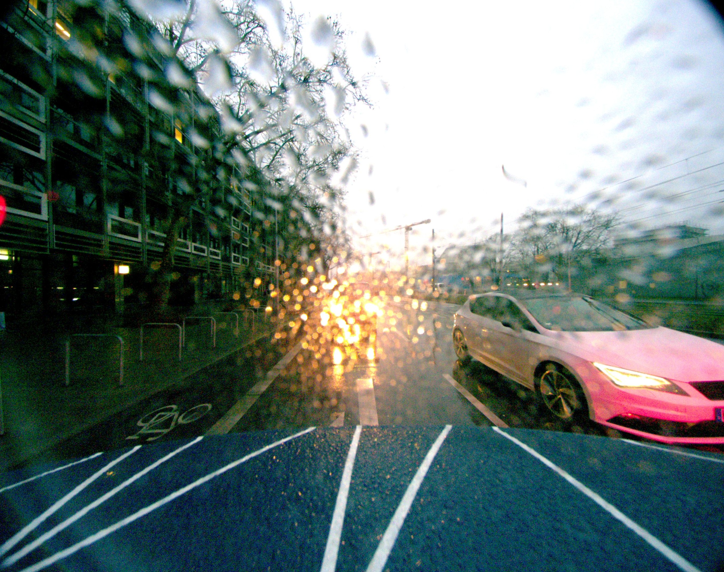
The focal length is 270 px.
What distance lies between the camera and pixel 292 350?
7.56 m

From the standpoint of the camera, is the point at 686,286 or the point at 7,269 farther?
the point at 686,286

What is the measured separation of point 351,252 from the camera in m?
61.3

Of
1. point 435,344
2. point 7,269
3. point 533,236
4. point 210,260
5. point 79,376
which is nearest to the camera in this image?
point 79,376

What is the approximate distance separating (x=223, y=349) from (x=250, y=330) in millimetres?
3791

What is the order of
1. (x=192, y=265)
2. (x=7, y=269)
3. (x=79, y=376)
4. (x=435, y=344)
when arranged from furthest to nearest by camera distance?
(x=192, y=265), (x=7, y=269), (x=435, y=344), (x=79, y=376)

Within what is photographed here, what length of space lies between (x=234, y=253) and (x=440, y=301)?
24756mm

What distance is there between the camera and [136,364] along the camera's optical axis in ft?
18.5

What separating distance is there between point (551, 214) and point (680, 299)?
46184 millimetres

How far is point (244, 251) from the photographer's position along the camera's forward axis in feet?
114

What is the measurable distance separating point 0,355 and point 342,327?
8890 mm

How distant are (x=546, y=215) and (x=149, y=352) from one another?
8416cm

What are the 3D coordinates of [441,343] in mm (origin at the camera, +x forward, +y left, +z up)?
(7673, -2296, -1693)

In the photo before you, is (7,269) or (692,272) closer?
(7,269)

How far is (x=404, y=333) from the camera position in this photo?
381 inches

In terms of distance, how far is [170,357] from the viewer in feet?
22.4

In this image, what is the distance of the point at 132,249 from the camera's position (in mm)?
16030

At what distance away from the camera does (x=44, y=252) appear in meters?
11.8

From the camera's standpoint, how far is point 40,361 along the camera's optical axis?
610 cm

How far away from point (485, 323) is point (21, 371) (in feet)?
30.6

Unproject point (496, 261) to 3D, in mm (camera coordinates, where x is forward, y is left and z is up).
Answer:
(71103, -35754, 6350)

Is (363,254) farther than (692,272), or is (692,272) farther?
(363,254)

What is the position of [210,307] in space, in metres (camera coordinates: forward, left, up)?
(23.67, 13.61, -1.93)
